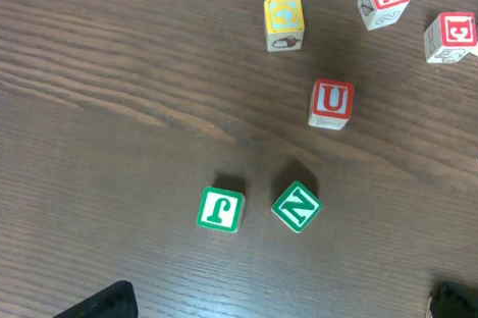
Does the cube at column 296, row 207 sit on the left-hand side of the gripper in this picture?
Nope
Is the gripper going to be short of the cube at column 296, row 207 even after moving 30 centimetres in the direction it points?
Nope
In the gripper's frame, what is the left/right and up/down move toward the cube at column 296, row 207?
1.1 centimetres right, then 5.3 centimetres down
